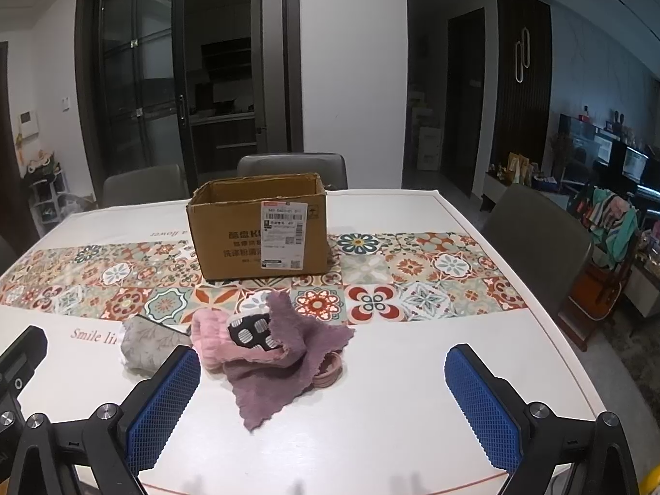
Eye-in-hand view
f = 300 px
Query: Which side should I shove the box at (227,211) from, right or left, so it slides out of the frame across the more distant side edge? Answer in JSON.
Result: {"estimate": "left"}
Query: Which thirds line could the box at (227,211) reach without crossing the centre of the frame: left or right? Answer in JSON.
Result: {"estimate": "left"}
